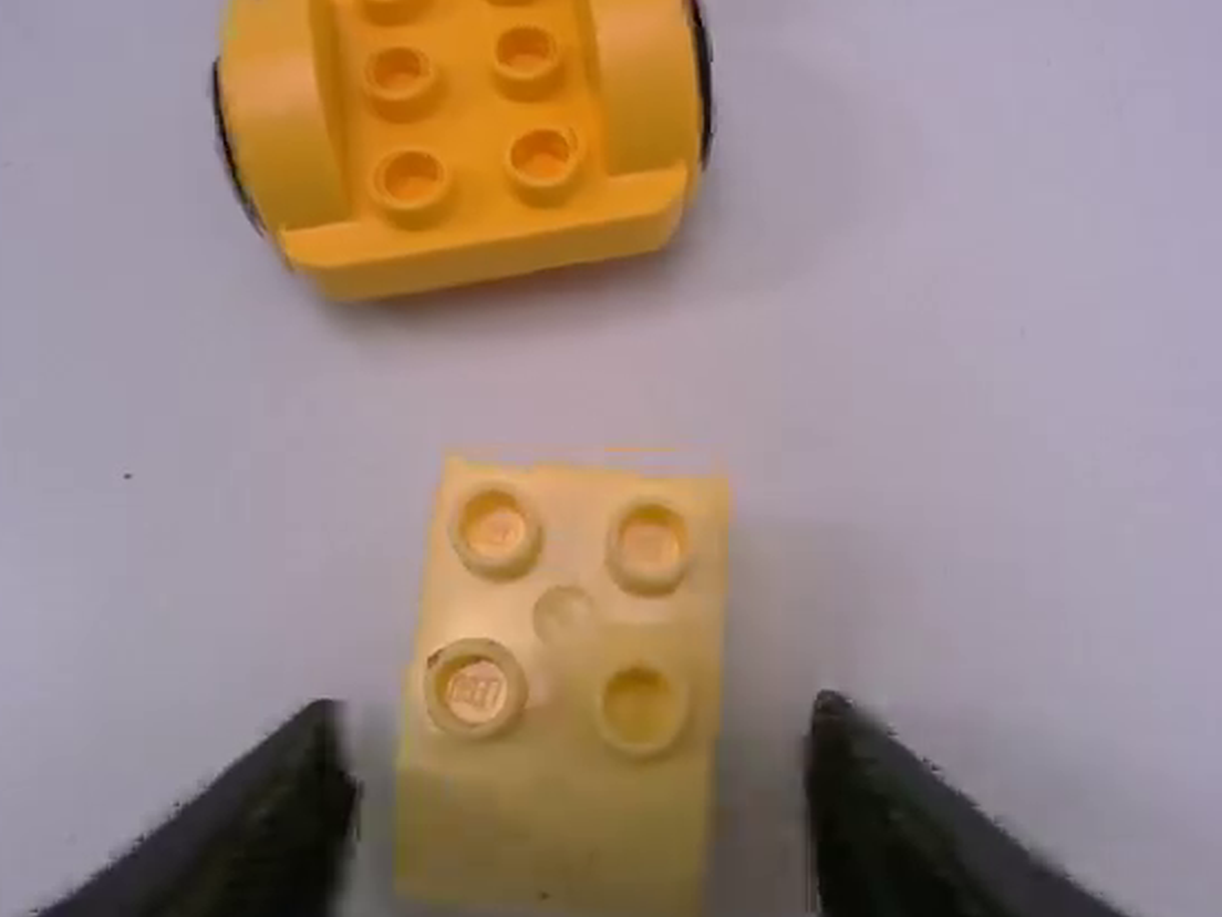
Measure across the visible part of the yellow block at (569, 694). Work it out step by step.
Real size: about 3.1 cm
Endpoints: (406, 681), (717, 706)
Apparent size = sqrt((717 - 406)^2 + (706 - 681)^2) = 312 px
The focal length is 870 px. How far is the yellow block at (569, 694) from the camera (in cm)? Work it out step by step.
Distance from the camera = focal length * real size / apparent size = 870 * 3.1 / 312 = 8.6 cm
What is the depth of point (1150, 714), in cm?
10.2
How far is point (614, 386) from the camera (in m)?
0.12
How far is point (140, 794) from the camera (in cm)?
10.5
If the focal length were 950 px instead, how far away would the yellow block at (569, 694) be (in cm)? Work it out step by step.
Distance from the camera = focal length * real size / apparent size = 950 * 3.1 / 312 = 9.4 cm
